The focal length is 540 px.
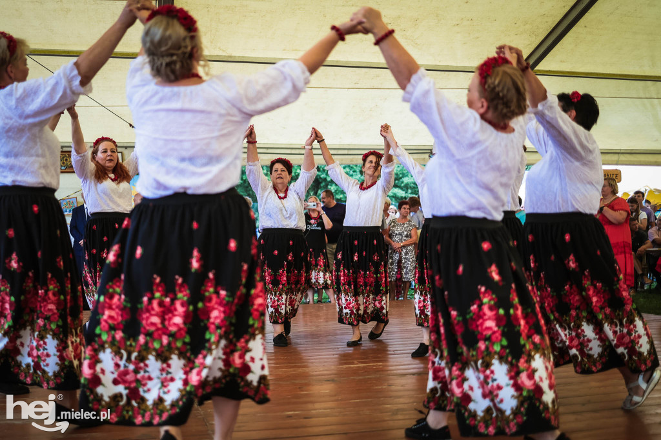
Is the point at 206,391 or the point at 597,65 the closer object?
the point at 206,391

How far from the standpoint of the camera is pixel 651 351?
7.98 ft

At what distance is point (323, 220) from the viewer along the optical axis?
7.17 metres

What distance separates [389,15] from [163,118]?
529 centimetres

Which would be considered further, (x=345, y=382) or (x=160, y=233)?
(x=345, y=382)

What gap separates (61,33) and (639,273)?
324 inches

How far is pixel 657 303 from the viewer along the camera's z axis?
7.10 meters

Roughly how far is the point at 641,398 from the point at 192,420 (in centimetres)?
201

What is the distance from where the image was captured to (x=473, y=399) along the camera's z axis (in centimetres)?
182

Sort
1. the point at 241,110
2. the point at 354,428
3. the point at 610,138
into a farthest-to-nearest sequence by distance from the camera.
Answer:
the point at 610,138, the point at 354,428, the point at 241,110

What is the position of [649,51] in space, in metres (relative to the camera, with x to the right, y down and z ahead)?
(4.31, -2.29, 7.35)

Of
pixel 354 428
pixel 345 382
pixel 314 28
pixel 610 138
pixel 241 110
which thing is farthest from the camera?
pixel 610 138

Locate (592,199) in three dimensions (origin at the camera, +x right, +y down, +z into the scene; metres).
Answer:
(1.22, -0.09, 2.53)

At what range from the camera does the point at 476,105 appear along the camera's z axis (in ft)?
6.03

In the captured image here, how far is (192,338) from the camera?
1671mm

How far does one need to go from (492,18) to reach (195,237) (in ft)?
19.5

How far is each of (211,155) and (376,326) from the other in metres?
3.43

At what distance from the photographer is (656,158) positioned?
8.65 m

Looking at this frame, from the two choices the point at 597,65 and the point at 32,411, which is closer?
the point at 32,411

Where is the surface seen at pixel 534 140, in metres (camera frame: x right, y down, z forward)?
(1.04, -0.40, 2.78)

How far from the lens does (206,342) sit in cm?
166

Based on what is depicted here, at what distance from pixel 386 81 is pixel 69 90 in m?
5.92

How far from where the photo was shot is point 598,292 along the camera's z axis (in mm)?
2471
